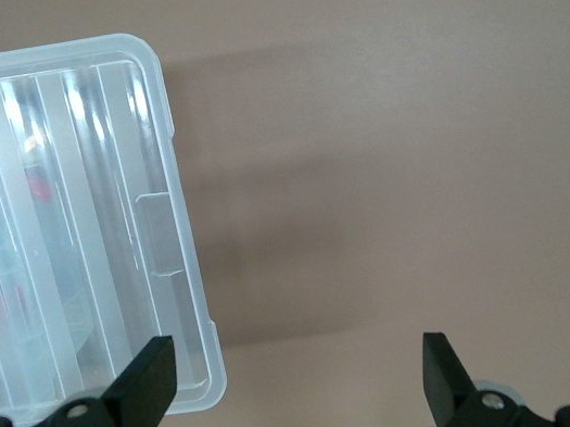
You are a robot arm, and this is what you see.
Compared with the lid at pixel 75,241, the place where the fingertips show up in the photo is lower.
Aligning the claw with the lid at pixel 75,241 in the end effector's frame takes 24.8 centimeters to the left and 2.6 centimeters down.
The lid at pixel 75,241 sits 36.7 centimeters from the gripper's fingertips.
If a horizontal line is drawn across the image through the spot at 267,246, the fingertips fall below it.
